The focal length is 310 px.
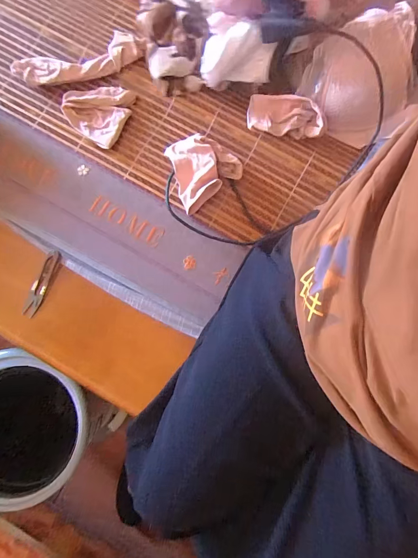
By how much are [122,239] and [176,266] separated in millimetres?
96

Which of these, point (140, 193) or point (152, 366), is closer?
point (152, 366)

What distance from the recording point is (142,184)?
0.519m

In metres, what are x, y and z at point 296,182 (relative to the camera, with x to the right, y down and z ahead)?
(0.148, -0.163, 0.528)

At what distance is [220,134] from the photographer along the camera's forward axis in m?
0.535

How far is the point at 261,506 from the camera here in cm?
38.3

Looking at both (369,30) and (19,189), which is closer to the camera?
(369,30)

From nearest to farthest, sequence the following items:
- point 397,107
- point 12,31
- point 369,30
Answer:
point 369,30 → point 397,107 → point 12,31

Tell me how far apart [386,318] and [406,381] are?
0.049 meters

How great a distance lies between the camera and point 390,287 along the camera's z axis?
22.9 cm

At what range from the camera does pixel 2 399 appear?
0.778m

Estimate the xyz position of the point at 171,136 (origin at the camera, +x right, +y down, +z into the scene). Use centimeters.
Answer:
(-6.5, -24.5, 53.8)

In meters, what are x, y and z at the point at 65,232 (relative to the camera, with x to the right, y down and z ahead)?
(-0.228, -0.074, 0.497)

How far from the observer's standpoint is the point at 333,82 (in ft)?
1.553

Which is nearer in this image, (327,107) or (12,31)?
(327,107)

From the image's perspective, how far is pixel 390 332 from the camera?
239 mm

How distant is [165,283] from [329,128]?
37.9cm

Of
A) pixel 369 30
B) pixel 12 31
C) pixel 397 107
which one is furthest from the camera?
pixel 12 31

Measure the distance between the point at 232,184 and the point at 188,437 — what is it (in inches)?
15.03

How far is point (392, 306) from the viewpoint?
0.757ft

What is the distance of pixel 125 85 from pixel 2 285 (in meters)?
0.399

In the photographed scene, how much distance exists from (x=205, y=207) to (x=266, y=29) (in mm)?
263

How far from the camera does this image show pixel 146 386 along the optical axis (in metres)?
0.457
